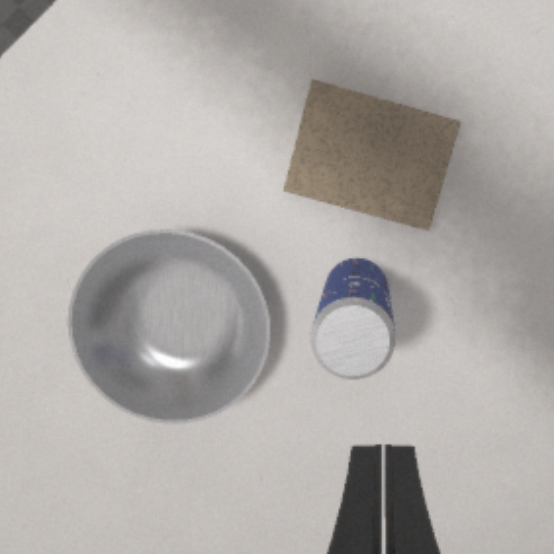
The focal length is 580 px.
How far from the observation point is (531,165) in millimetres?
440

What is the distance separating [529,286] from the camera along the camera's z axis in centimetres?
46.2

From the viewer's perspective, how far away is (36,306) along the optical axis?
53.2 centimetres

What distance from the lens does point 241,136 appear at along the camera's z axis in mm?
472

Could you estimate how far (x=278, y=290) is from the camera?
19.54 inches

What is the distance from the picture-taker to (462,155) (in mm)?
447

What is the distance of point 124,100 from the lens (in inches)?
18.91

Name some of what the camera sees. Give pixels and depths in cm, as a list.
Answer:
- box [370,155]: 43.8 cm
- can [355,322]: 35.4 cm
- bowl [169,325]: 51.4 cm
